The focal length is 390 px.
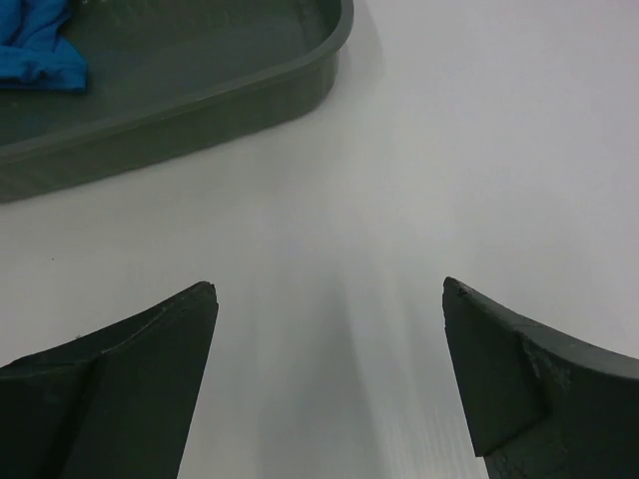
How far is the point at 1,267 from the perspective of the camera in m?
0.270

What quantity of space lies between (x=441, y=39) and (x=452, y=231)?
0.181 m

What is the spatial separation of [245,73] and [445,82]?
6.43 inches

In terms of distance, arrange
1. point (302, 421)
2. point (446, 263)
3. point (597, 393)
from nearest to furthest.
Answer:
point (597, 393)
point (302, 421)
point (446, 263)

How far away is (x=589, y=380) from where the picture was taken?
0.064 m

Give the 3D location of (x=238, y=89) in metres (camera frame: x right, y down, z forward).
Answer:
(-0.054, -0.095, 0.243)

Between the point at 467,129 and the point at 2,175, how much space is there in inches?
12.92

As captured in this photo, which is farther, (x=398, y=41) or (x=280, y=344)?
(x=398, y=41)

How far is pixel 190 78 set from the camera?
13.03 inches

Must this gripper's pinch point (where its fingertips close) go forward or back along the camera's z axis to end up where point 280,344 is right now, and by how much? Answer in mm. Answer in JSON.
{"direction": "forward", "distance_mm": 80}

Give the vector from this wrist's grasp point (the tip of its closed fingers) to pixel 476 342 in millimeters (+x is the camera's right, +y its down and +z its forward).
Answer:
(43, 11, -37)

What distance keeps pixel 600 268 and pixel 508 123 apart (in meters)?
0.118

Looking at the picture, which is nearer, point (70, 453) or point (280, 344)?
point (70, 453)

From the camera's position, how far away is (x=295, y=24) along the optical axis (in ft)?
1.128

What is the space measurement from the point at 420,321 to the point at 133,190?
0.225 metres

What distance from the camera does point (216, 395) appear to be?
220 mm

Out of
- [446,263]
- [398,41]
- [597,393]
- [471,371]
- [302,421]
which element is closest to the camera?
[597,393]

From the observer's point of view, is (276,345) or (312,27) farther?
(312,27)

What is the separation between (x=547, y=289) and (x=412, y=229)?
8.6 centimetres

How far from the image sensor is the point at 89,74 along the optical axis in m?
0.350

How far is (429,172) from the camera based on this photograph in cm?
27.0

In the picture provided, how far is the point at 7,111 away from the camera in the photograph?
13.33 inches

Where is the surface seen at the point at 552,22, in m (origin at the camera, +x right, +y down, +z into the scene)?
(0.190, -0.181, 0.321)

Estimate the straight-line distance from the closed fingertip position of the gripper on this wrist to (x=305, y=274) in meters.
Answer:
0.098

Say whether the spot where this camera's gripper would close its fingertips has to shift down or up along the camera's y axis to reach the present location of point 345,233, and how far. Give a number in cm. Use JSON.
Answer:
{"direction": "up", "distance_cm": 2.4}

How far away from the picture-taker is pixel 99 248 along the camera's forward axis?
26.9cm

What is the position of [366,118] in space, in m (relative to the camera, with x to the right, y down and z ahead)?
(0.032, -0.093, 0.296)
